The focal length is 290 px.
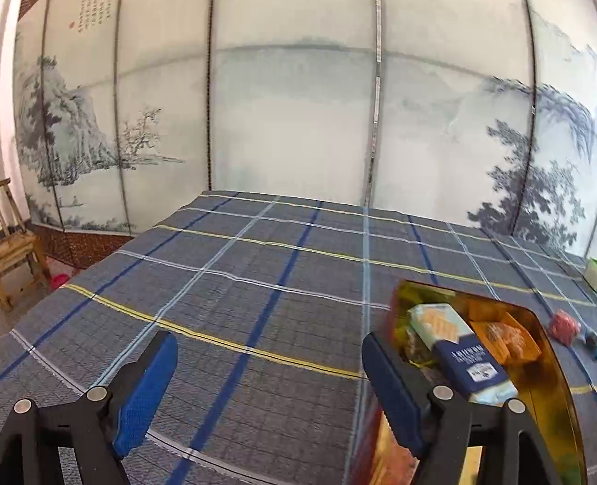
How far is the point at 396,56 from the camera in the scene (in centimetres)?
63.1

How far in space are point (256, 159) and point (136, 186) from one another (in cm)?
56.2

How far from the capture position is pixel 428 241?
510 mm

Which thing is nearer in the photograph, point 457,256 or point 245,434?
point 245,434

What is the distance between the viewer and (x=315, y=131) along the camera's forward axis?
766 mm

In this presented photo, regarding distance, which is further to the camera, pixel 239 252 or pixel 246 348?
pixel 239 252

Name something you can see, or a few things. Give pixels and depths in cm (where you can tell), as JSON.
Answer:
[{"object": "painted folding screen", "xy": [296, 82], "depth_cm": 71.7}, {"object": "tin", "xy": [560, 389]}, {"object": "long blue-and-white biscuit pack", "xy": [465, 357], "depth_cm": 18.8}, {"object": "small wooden chair", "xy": [0, 245]}, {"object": "orange packet", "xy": [505, 338], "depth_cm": 22.3}]

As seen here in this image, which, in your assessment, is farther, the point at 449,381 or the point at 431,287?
the point at 431,287

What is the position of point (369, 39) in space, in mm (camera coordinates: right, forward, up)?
(208, 626, 558)

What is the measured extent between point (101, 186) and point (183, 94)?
2.048ft

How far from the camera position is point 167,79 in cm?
79.1

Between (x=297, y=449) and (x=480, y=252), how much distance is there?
1.675ft

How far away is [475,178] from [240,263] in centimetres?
71.5

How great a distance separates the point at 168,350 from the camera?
93 millimetres

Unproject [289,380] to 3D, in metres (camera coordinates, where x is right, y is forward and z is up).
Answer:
(-0.006, 0.213, -0.112)

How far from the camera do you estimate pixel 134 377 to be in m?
0.07

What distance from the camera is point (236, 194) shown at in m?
0.70

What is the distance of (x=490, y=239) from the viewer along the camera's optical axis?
1.856 ft
